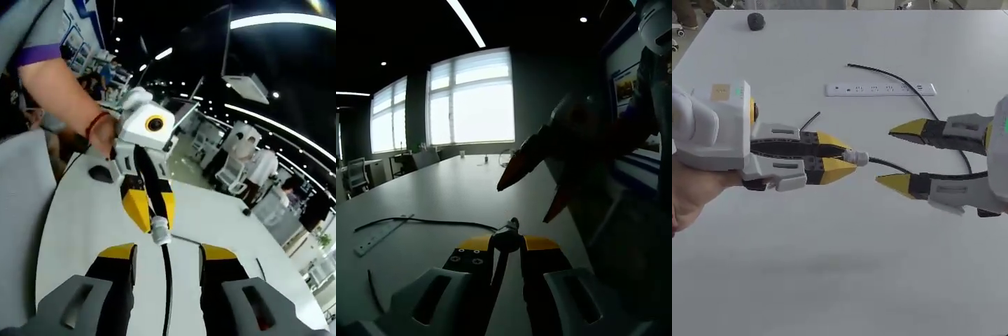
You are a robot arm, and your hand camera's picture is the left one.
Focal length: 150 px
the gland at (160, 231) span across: 0.7 inches
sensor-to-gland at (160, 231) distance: 5.3 inches
